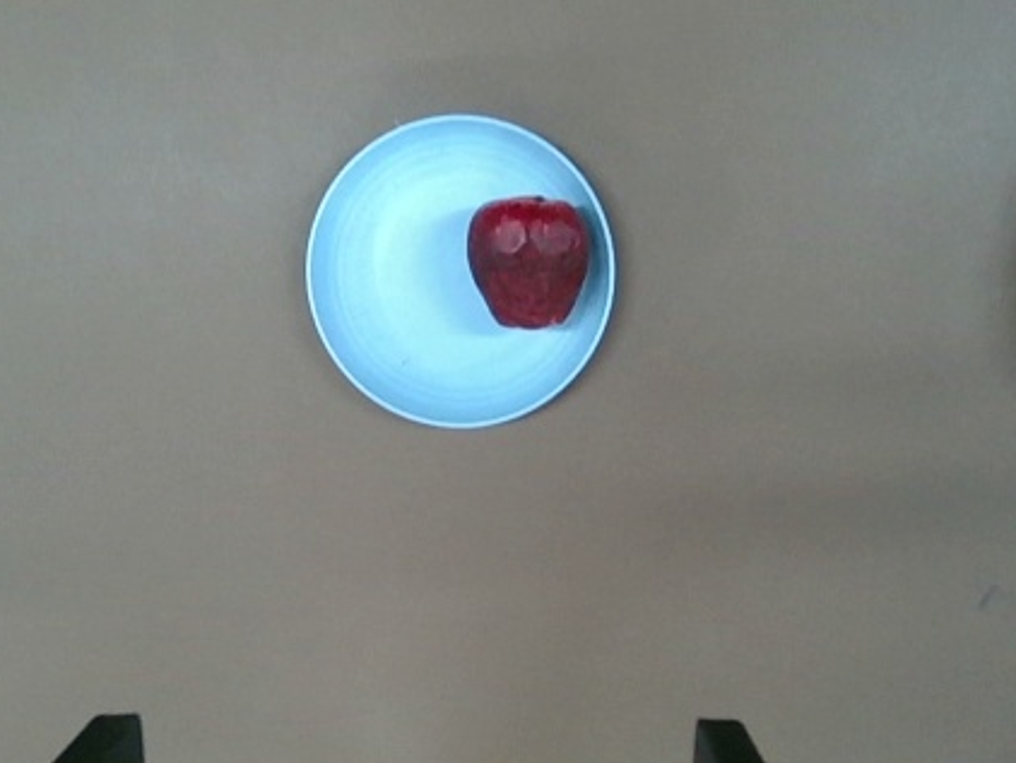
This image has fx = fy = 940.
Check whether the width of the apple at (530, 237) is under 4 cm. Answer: no
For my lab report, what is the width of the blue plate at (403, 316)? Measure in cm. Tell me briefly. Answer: About 19.9 cm.
